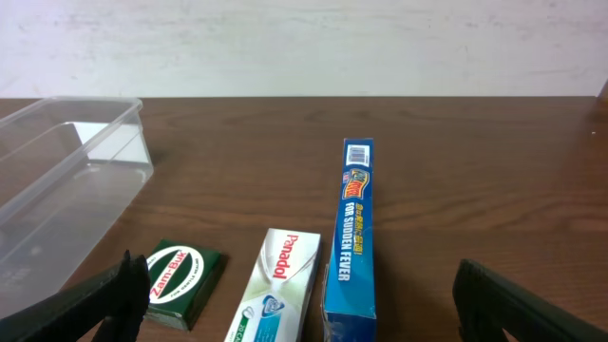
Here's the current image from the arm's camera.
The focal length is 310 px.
side-to-side offset of the dark green box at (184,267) from fingertips
[cm] Number only. Count left as positive. 10
Tell me how much farther the gripper must advance to line up with the dark green box. [cm] Number only. 13
